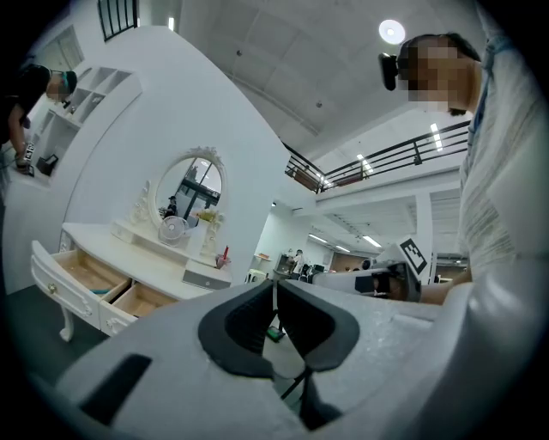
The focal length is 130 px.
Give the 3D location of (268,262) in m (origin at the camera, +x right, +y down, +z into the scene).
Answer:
(-0.201, 1.460, 3.978)

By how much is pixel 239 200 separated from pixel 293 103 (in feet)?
15.624

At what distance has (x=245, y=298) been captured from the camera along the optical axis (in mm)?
74

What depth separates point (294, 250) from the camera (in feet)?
14.593

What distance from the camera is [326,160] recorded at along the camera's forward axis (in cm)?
468.1

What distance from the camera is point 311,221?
15.704 feet

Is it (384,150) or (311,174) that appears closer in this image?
(384,150)

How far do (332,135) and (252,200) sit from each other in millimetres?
4390

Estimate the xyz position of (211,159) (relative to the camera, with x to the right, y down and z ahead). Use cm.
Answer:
(-48.4, -44.0, 89.5)

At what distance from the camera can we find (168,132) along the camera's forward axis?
29.30 inches

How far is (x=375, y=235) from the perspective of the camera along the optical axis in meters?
4.056

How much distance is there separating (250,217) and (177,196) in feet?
1.909

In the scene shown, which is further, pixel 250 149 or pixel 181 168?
pixel 250 149

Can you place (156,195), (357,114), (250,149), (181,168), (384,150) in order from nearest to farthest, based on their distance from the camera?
(156,195), (181,168), (250,149), (384,150), (357,114)

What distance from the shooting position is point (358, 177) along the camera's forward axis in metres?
2.767

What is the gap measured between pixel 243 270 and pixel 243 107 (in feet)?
4.977

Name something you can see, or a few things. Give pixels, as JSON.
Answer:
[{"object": "drawer", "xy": [87, 289]}]

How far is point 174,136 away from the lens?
0.765 meters
